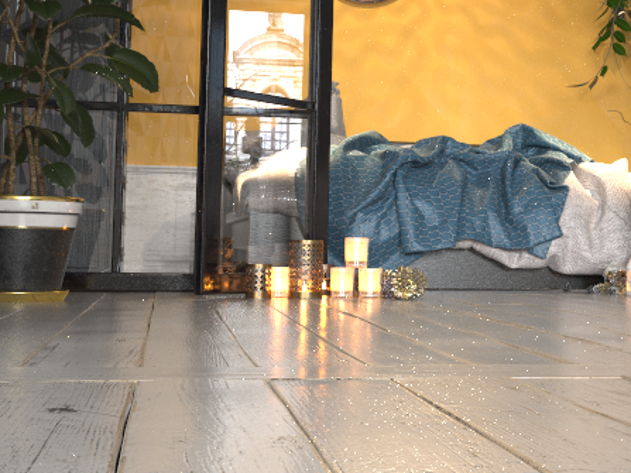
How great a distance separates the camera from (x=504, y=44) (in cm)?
729

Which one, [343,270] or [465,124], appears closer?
[343,270]

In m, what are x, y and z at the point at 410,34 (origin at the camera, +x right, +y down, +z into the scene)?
(0.55, -1.18, 7.22)

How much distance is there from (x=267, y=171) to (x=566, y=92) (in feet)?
11.7

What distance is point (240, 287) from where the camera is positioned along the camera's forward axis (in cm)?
411

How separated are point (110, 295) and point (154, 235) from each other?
368 millimetres

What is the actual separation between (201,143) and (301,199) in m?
0.52

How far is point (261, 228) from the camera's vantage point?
13.8 ft

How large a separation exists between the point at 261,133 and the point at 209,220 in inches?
15.3

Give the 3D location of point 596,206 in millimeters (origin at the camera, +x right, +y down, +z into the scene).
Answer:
(1155, -120, 5063)

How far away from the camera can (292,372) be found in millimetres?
1694

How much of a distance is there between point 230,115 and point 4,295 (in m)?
0.93

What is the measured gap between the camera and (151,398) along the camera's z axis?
4.59 ft

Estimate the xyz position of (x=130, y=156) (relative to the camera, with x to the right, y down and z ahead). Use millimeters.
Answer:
(-631, -280, 4407)

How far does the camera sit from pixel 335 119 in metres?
6.24

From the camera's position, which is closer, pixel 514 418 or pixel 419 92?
pixel 514 418

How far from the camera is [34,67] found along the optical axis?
3.75m

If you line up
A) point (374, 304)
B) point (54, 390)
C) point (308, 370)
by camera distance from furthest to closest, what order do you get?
point (374, 304) → point (308, 370) → point (54, 390)

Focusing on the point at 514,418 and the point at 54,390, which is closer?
the point at 514,418

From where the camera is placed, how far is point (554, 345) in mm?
2205

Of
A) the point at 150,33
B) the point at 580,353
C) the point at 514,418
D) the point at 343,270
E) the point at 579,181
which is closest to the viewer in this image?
the point at 514,418

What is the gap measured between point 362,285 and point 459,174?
1144 millimetres

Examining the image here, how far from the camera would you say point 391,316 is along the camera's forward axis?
9.89ft
